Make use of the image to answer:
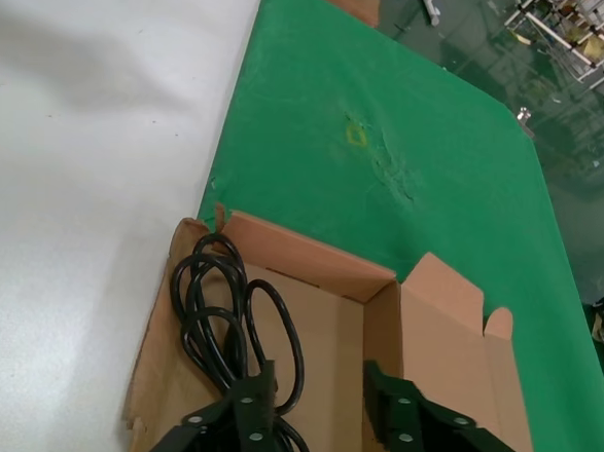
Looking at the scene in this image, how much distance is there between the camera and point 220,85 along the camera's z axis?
48.6 centimetres

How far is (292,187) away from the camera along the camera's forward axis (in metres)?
0.452

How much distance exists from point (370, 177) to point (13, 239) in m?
0.387

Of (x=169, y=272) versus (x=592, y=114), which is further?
(x=592, y=114)

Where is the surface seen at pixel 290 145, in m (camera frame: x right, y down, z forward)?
(-0.014, -0.096, 0.481)

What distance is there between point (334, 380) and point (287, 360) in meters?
0.050

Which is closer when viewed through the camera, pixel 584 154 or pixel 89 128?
pixel 89 128

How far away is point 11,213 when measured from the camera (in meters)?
0.310

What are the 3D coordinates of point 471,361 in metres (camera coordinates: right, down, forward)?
(0.190, 0.152, 0.453)

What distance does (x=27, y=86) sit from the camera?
364mm

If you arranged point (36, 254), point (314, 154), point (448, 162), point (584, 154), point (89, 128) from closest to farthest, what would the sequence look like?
point (36, 254) → point (89, 128) → point (314, 154) → point (448, 162) → point (584, 154)

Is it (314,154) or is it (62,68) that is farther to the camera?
(314,154)

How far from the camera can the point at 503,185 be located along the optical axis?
0.681 metres

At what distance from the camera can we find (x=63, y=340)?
287mm

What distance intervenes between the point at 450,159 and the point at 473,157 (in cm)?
6.7

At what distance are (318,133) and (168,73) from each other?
0.628 feet

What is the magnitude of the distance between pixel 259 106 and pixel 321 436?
363mm

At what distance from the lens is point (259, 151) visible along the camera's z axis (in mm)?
454

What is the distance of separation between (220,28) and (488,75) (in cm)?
299.5

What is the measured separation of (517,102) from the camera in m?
2.988

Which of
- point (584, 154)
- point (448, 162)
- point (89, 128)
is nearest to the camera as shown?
point (89, 128)

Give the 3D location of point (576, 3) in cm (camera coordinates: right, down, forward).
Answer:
(253.7, -206.0, 374.8)

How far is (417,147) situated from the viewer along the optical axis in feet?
1.991
